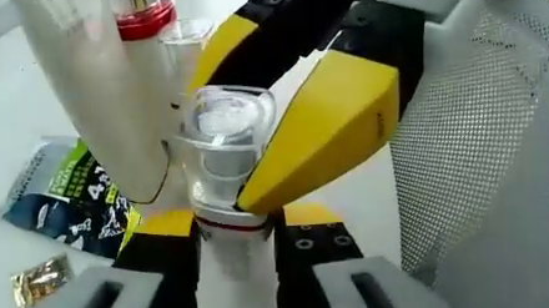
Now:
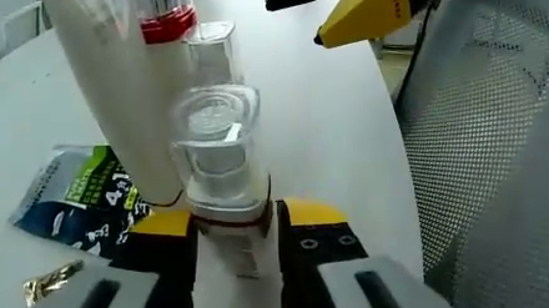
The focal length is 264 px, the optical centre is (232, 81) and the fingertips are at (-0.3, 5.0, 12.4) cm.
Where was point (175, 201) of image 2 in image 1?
[154, 199]
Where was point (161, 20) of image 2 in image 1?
[138, 16]
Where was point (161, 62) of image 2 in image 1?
[138, 60]
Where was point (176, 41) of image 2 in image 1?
[153, 39]
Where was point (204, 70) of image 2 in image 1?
[181, 69]
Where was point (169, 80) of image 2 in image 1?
[145, 78]
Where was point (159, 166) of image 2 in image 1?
[137, 164]
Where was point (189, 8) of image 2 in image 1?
[169, 2]
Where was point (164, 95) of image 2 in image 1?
[140, 92]
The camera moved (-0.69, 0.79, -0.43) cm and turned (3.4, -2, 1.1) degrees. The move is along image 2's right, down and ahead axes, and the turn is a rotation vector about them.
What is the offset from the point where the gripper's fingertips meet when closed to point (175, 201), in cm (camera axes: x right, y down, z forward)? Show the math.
In image 1: (154, 199)
Lens distortion: too large to triangulate
Depth by eye ≈ 14.8 cm
Right of the camera ≈ -3.5 cm
Down from the camera ≈ 7.4 cm
From the fingertips = (right, down, depth) - fingertips = (-3.5, 7.4, 14.8) - (-0.3, 5.0, 12.4) = (-3.2, 2.4, 2.4) cm
Between the fingers? no
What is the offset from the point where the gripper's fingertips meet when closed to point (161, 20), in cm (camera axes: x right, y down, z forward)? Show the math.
In image 1: (138, 16)
Lens distortion: too large to triangulate
Depth by eye ≈ 14.1 cm
Right of the camera ≈ -4.0 cm
Down from the camera ≈ -3.4 cm
From the fingertips = (right, down, depth) - fingertips = (-4.0, -3.4, 14.1) - (-0.3, 5.0, 12.4) = (-3.7, -8.4, 1.7) cm
Between the fingers? no
